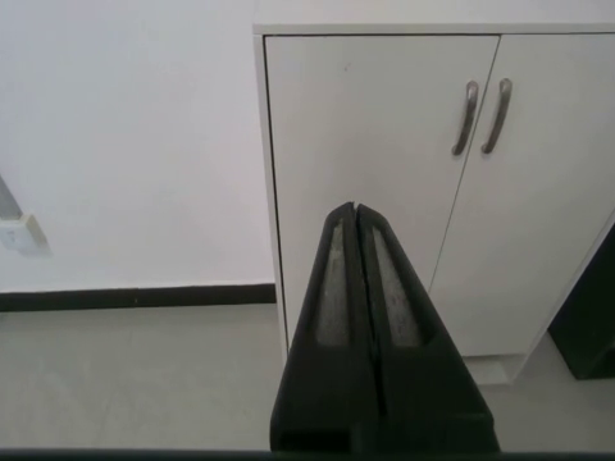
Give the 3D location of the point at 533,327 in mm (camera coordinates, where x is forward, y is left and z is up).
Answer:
(871, -484, -208)

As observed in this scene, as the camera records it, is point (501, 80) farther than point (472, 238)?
No

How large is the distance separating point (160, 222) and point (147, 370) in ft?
1.27

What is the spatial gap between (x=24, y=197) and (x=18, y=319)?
425mm

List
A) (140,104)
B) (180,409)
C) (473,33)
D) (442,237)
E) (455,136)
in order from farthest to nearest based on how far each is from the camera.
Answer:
(180,409) → (140,104) → (442,237) → (455,136) → (473,33)

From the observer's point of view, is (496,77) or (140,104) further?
(140,104)

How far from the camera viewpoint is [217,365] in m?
1.08

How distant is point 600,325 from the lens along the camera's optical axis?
94.0 cm

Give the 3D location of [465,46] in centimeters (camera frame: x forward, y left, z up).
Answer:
(48.4, -18.6, 21.6)

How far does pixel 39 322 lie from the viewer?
3.850ft

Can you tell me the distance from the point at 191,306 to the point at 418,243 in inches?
29.75

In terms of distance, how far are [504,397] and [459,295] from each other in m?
0.42

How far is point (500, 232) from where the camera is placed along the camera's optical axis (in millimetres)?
684

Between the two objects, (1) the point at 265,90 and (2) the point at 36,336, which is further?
(2) the point at 36,336

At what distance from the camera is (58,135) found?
0.87m

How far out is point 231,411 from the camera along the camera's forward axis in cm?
100.1

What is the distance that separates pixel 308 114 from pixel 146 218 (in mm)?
636

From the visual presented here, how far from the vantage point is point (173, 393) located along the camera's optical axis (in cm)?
103.3

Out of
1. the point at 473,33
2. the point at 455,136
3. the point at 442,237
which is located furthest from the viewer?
the point at 442,237

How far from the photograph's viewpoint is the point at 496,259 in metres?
0.73

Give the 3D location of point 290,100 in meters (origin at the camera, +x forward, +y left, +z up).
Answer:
(0.512, 0.021, 0.159)

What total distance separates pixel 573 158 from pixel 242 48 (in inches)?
22.87

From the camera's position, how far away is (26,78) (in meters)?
0.80
